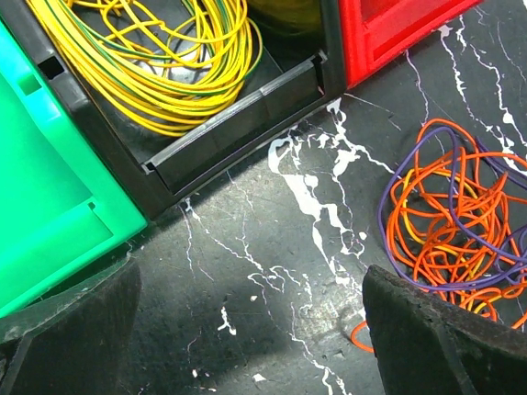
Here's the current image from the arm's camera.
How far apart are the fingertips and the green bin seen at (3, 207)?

14.2 centimetres

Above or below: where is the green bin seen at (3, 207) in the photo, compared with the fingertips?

above

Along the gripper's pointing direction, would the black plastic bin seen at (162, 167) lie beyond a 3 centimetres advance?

yep

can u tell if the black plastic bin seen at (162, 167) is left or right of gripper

left

